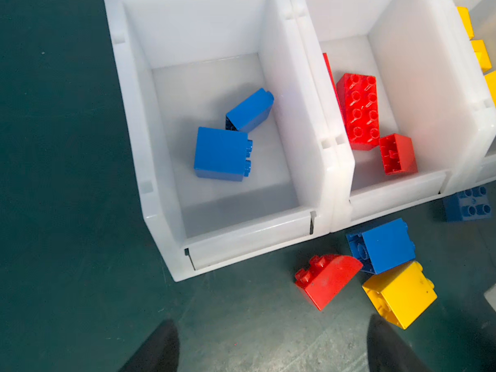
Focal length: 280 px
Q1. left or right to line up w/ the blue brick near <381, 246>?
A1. Right

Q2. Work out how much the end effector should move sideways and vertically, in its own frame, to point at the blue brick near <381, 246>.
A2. Right 8.9 cm, down 6.9 cm

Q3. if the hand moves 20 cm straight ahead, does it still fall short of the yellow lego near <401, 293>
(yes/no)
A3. No

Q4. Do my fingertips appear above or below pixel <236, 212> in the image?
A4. Below

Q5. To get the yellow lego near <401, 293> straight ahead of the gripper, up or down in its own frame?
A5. Down

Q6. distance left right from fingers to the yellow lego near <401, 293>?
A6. Right 10.3 cm

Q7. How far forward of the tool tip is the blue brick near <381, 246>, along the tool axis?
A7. Roughly 10.5 cm

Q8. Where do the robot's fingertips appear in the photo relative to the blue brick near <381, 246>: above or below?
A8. Below

